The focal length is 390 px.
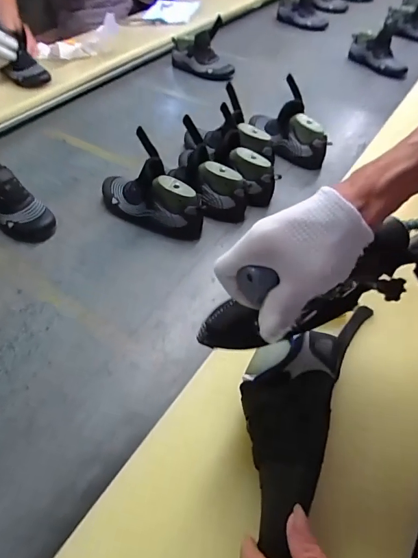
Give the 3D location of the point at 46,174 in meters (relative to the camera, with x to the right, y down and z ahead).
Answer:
(-0.359, -0.230, 0.826)

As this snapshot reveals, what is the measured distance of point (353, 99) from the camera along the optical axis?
125.9cm

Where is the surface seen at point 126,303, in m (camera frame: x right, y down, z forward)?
(-0.135, 0.039, 0.622)

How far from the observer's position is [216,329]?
1.213 feet

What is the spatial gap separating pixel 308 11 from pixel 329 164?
1.13m

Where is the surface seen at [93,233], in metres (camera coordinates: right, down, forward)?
(-0.221, -0.087, 0.724)

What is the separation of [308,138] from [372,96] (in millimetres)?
590

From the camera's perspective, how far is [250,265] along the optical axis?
1.009 ft

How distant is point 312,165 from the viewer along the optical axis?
88.8 centimetres

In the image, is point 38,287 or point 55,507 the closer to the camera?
point 55,507

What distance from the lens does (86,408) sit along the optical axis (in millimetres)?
498

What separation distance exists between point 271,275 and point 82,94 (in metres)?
1.05

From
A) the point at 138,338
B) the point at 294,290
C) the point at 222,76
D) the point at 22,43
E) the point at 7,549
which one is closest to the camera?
the point at 294,290

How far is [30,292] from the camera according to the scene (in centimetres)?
62.5

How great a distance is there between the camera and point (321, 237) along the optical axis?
28.4cm

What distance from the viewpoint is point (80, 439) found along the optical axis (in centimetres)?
47.3

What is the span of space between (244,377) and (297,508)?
0.15 meters

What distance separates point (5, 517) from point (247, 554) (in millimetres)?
270

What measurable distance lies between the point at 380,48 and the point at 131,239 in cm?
115.7

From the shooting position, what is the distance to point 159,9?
1556 mm

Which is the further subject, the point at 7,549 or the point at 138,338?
the point at 138,338

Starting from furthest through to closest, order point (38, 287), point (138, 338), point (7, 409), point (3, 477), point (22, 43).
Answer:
point (22, 43), point (38, 287), point (138, 338), point (7, 409), point (3, 477)

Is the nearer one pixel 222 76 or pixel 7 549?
pixel 7 549
